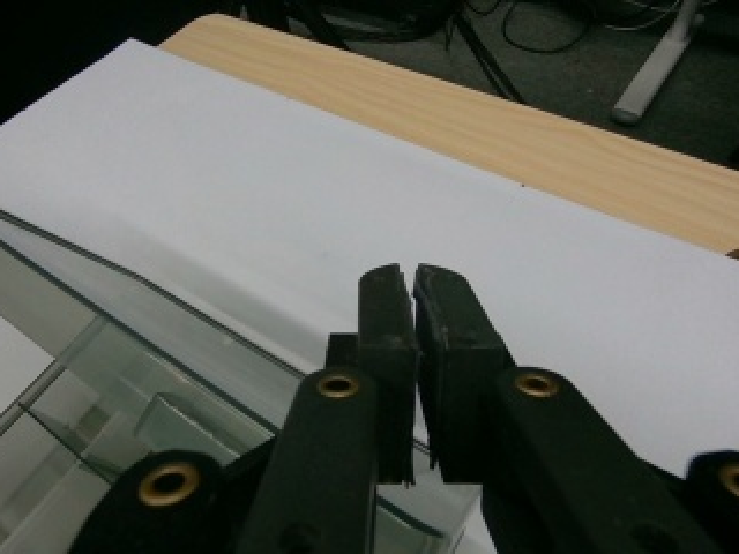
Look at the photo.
**Of the surface at (513, 213) and the surface at (520, 472), which one is farther from the camera?**
The surface at (513, 213).

**I'm wondering how far the surface at (710, 234) is from the surface at (479, 469).**
0.314 metres.

**When you look at this photo, can you tell me which of the two, the surface at (347, 197) or the surface at (68, 111), is positioned farther away from the camera that took it?**
The surface at (68, 111).

**I'd like the distance from the camera to the surface at (479, 469).**
0.078 metres.

**Find which of the surface at (710, 234) and the surface at (657, 107) lies farther from the camera.**
The surface at (657, 107).

**How far apart are the surface at (68, 111) and the surface at (520, 472) in real space, point to point?**
0.478 metres.

